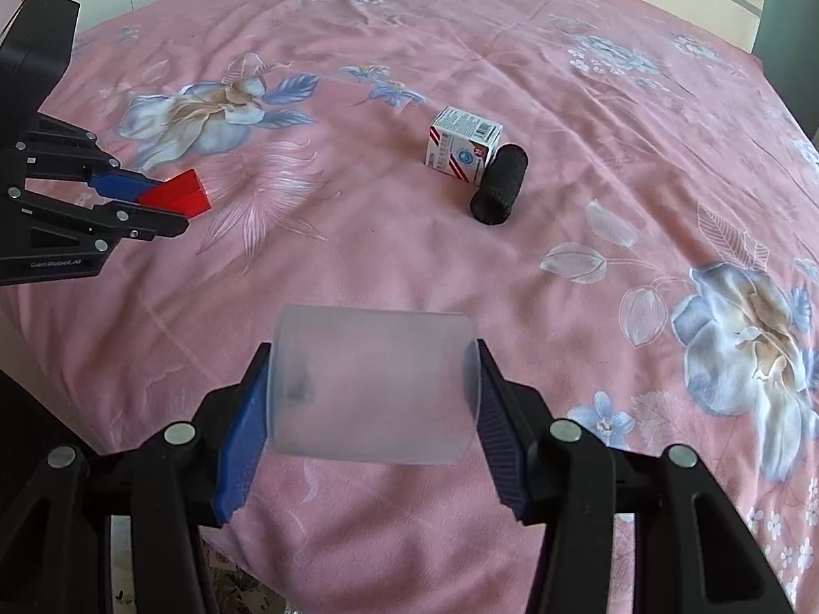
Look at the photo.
If you stretched a string from the small white box @ (464,140) straight to the floral pink bedspread @ (680,275), how long would it be? (in meters)
Answer:
Approximately 0.221 m
Quick check: width of the small white box @ (464,140)? (in meters)
Answer:
Approximately 0.058 m
What's the distance from my viewpoint to the black roll @ (502,180)? (in meters)
Answer:
Approximately 0.323 m
